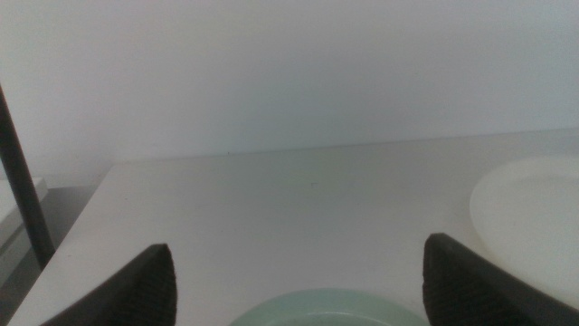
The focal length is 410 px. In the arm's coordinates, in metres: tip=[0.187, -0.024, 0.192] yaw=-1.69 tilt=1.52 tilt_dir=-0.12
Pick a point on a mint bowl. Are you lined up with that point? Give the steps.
Mint bowl: at (327, 309)
Where the gripper would land if lowered straight down: below the image
Gap right in the image ≈ 0.029 m
Gap up in the image ≈ 0.173 m
Image right, in the arm's axes = (cos(yaw), sin(yaw)) = (cos(-1.69), sin(-1.69)) = (-0.119, -0.993)
Image up, in the arm's axes = (-sin(yaw), cos(yaw)) = (0.993, -0.119)
Move = gap right × image right + gap up × image up = 0.029 × (-0.119, -0.993) + 0.173 × (0.993, -0.119) = (0.168, -0.049) m
New position = tip + move = (0.187, -0.024) + (0.168, -0.049) = (0.355, -0.073) m
Distance to move = √(0.168² + (-0.049)²) = 0.175 m
Lined up (within 0.02 m)? 0.175 ≥ 0.02, so no
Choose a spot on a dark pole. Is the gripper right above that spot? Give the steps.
Dark pole: at (23, 190)
Where the gripper would land if lowered straight down: below the image
Gap right in the image ≈ -0.253 m
Gap up in the image ≈ 0.249 m
Image right, in the arm's axes = (cos(yaw), sin(yaw)) = (cos(-1.69), sin(-1.69)) = (-0.119, -0.993)
Image up, in the arm's axes = (-sin(yaw), cos(yaw)) = (0.993, -0.119)
Move = gap right × image right + gap up × image up = -0.253 × (-0.119, -0.993) + 0.249 × (0.993, -0.119) = (0.277, 0.222) m
New position = tip + move = (0.187, -0.024) + (0.277, 0.222) = (0.464, 0.198) m
Distance to move = √(0.277² + 0.222²) = 0.355 m
Lined up (within 0.02 m)? 0.355 ≥ 0.02, so no
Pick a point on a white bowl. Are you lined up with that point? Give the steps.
White bowl: at (534, 217)
Where the gripper would land if lowered straight down: below the image
Gap right in the image ≈ 0.269 m
Gap up in the image ≈ 0.298 m
Image right, in the arm's axes = (cos(yaw), sin(yaw)) = (cos(-1.69), sin(-1.69)) = (-0.119, -0.993)
Image up, in the arm's axes = (-sin(yaw), cos(yaw)) = (0.993, -0.119)
Move = gap right × image right + gap up × image up = 0.269 × (-0.119, -0.993) + 0.298 × (0.993, -0.119) = (0.264, -0.303) m
New position = tip + move = (0.187, -0.024) + (0.264, -0.303) = (0.451, -0.327) m
Distance to move = √(0.264² + (-0.303)²) = 0.402 m
Lined up (within 0.02 m)? 0.402 ≥ 0.02, so no
